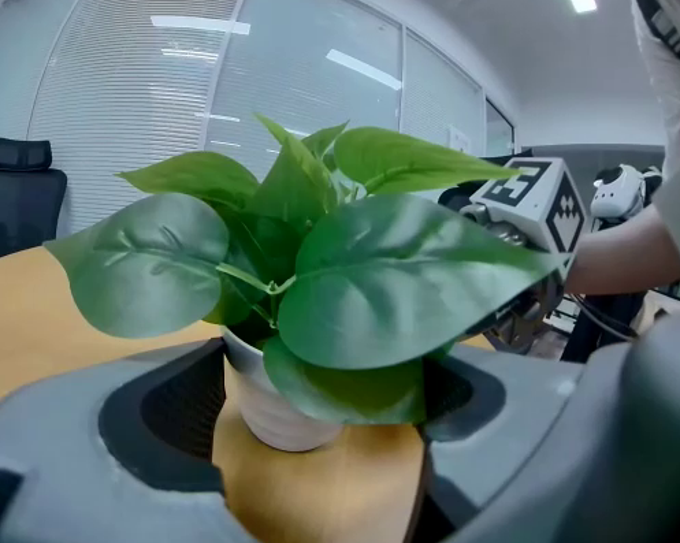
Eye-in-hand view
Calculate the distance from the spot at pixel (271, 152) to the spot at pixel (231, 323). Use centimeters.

100.3 centimetres

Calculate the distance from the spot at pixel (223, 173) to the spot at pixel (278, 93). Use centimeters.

109.0 centimetres

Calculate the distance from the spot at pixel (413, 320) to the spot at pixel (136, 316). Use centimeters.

14.2 centimetres

